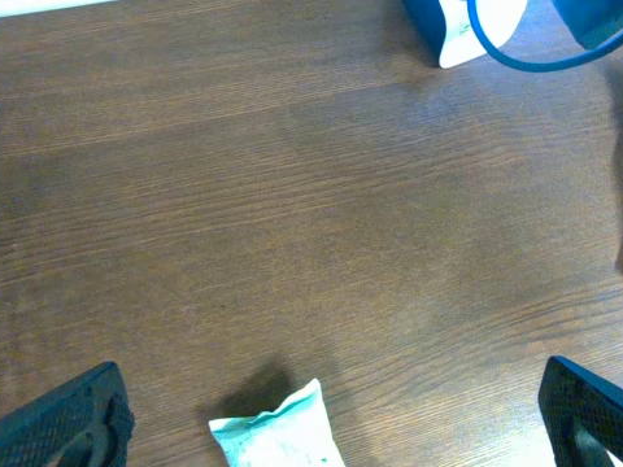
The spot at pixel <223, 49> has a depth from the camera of 41.0 cm.
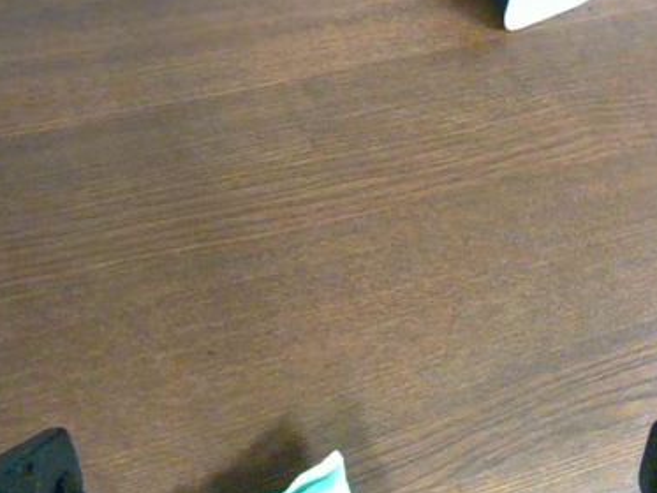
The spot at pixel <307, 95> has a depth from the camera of 39.4 cm.
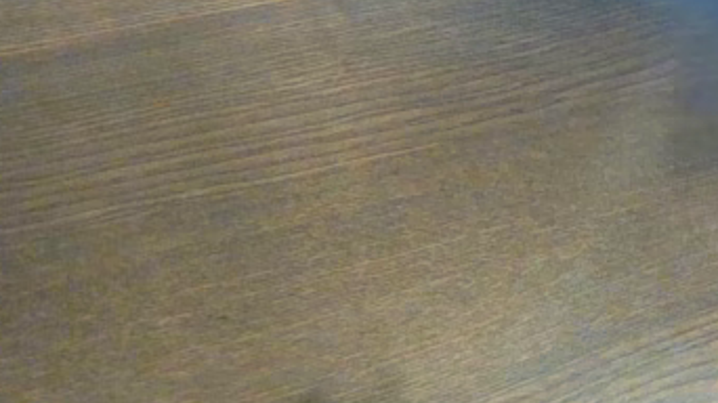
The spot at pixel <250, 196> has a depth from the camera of 36.2 cm.
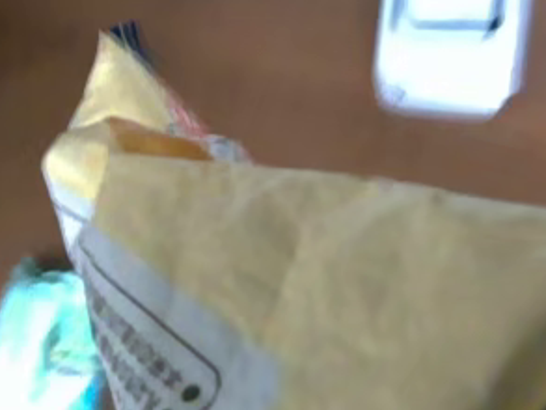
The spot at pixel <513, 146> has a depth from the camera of 46.1 cm.
